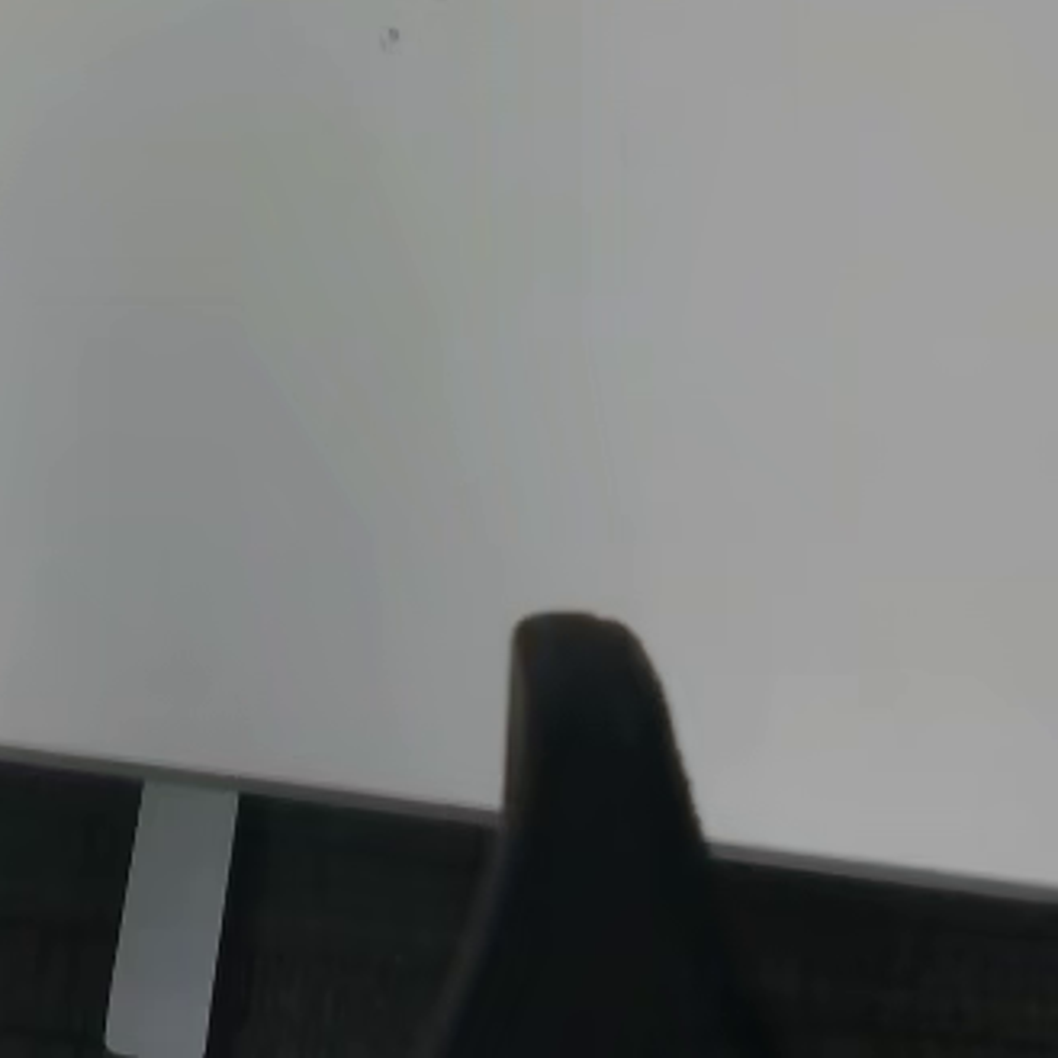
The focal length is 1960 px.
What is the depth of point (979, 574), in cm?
48.1
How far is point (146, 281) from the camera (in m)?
0.525
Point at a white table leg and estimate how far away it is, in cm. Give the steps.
Pixel: (165, 959)
Edge pixels: (124, 916), (220, 930)
Size in the image = √((220 − 124)² + (930 − 916)²) = 97 px
Real size ≈ 6.2 cm
Distance from the camera = focal length × real size ÷ size in the image = 1960 × 6.2 ÷ 97 = 125.3 cm
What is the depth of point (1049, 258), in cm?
51.9
